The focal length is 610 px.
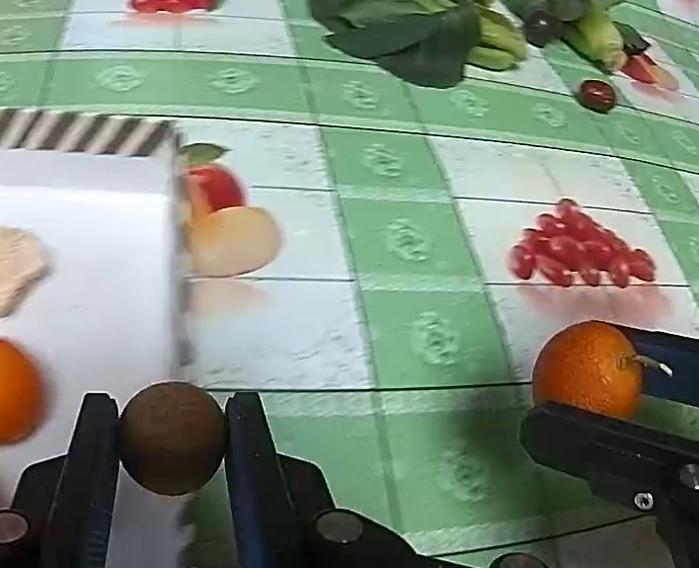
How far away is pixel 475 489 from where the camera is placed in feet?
0.643

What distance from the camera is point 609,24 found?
0.411 meters

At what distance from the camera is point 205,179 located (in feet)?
0.821

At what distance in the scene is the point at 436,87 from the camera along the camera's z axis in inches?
13.38

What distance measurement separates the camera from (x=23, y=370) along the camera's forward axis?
0.149 m

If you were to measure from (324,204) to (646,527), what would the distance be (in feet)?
0.621

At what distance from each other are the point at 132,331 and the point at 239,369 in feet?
0.125

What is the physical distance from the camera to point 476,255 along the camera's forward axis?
26.3 centimetres

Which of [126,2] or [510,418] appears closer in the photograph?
[510,418]

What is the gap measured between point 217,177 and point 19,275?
0.102m

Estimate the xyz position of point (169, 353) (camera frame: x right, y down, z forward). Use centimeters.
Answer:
(-5.8, 2.3, 19.2)

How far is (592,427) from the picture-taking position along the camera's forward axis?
137 mm

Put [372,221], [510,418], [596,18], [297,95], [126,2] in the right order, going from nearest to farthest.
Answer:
[510,418]
[372,221]
[297,95]
[126,2]
[596,18]

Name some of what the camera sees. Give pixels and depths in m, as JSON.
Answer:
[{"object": "small brown round fruit", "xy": [172, 439], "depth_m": 0.105}, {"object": "red date", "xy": [596, 93], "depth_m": 0.367}]

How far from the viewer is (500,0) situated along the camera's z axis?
1.515 feet

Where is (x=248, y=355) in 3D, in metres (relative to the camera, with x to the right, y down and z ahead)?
(-0.034, 0.024, 0.205)

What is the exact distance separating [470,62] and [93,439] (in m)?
0.346

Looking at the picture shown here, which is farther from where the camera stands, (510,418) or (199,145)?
(199,145)
